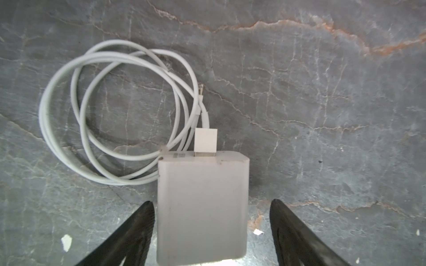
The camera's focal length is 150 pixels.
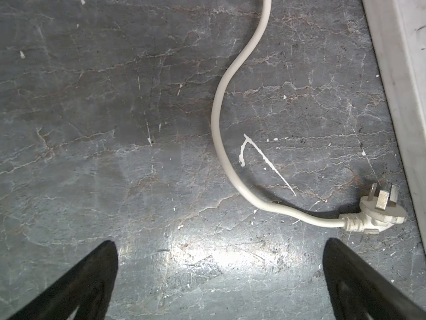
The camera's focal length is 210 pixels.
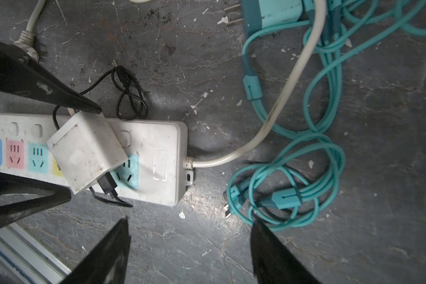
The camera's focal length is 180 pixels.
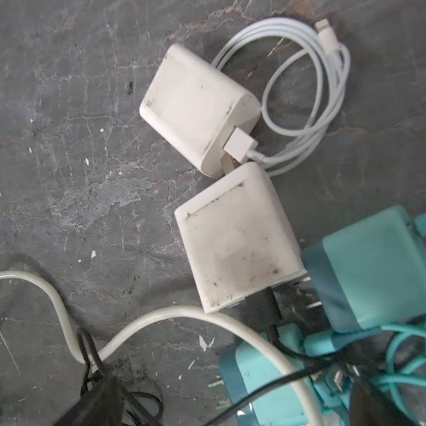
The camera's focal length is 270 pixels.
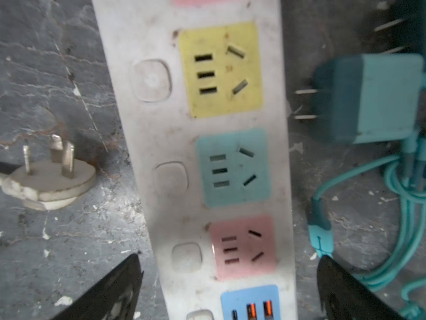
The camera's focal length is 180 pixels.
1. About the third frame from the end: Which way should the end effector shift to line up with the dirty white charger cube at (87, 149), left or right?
left
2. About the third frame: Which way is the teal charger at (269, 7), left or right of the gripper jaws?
right
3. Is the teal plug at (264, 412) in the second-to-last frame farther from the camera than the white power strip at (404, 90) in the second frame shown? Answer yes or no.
No
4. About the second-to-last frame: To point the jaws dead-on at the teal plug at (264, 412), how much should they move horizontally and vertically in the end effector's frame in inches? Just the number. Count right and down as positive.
(+0.6, +2.0)
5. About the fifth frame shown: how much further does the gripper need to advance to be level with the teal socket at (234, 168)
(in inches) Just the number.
0.6
